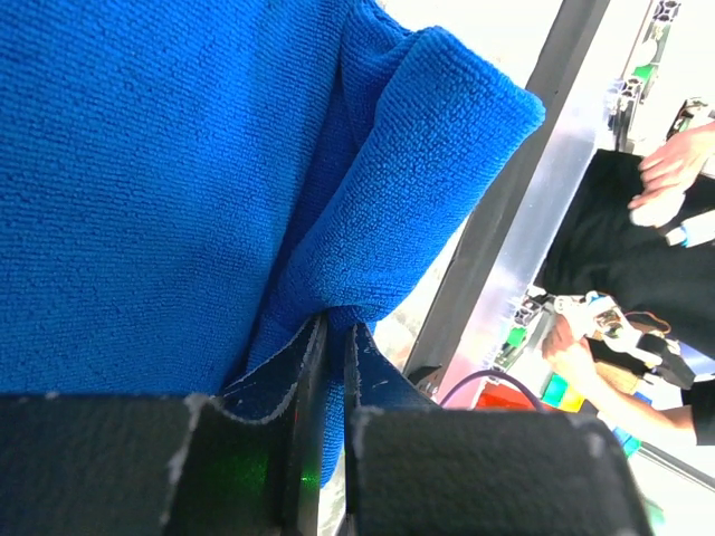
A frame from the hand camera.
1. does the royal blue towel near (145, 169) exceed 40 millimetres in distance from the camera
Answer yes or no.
yes
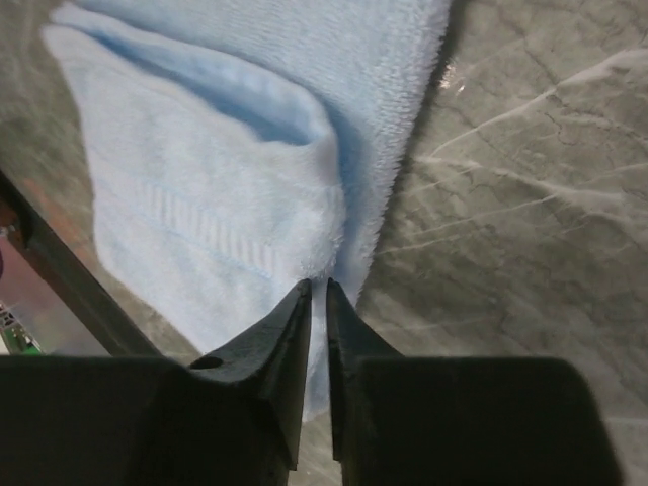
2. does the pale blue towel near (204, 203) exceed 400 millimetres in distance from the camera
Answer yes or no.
no
